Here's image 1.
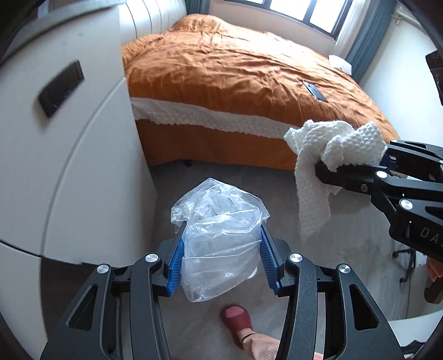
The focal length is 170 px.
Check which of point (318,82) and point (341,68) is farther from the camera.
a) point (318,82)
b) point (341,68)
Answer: b)
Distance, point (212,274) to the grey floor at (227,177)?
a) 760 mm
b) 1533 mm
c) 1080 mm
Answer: a)
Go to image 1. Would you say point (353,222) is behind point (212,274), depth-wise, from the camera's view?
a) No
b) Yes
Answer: b)
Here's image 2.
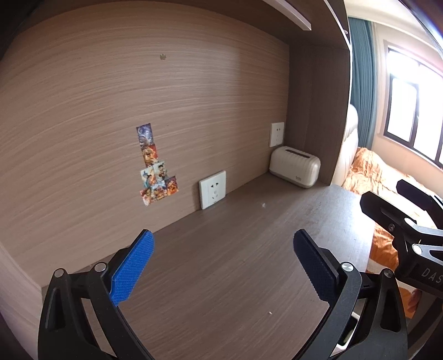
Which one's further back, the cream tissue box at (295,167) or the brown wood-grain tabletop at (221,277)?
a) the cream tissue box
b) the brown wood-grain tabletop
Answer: a)
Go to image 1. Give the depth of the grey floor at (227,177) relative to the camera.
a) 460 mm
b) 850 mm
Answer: b)
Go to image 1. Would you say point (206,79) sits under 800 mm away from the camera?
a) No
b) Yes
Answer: b)
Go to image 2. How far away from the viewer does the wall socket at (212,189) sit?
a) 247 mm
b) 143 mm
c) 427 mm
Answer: c)
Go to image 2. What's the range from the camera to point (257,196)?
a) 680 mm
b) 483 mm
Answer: b)
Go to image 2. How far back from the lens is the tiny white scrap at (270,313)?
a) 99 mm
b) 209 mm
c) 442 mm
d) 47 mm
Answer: b)
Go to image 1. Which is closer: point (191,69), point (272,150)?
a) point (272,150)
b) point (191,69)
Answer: b)
